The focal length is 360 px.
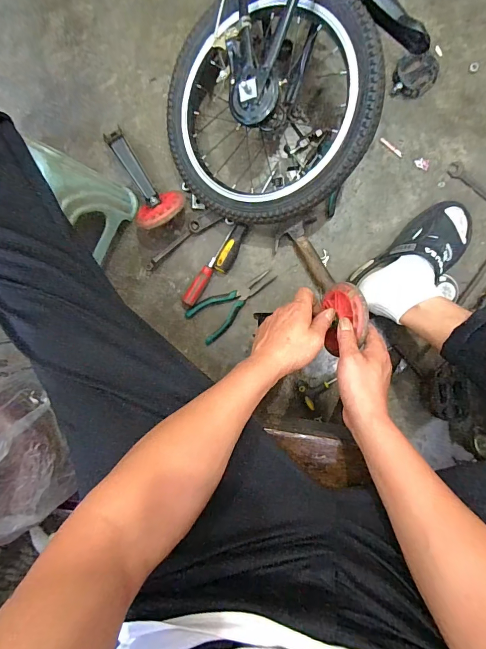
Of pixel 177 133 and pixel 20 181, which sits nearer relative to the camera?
pixel 20 181

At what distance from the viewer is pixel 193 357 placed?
73.4cm

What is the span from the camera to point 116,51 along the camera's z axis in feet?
2.31

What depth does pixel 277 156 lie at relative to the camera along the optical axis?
702 mm

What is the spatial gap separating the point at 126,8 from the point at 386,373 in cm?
82.6

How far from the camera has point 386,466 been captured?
1.202 ft

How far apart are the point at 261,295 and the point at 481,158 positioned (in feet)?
1.66

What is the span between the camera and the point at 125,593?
26.8cm

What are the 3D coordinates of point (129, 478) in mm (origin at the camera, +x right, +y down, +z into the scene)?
(-98, 133, 311)

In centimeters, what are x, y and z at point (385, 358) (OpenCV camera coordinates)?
(17.6, 4.2, 43.6)

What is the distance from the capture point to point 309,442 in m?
0.46

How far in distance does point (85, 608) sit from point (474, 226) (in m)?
0.83

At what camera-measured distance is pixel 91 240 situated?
652 millimetres

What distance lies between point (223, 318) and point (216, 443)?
38.4cm

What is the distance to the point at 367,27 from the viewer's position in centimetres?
50.7

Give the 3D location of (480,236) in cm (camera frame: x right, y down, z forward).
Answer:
(47.5, -17.6, 70.2)

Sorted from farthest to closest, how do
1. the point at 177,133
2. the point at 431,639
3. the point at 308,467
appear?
the point at 177,133 > the point at 308,467 > the point at 431,639

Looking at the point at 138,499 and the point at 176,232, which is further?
the point at 176,232

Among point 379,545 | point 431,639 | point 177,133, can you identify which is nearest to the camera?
point 431,639

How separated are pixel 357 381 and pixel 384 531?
6.10 inches

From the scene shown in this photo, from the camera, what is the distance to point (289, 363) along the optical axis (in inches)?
17.01

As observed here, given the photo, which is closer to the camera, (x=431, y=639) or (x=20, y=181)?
(x=431, y=639)

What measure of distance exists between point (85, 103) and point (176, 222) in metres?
0.29
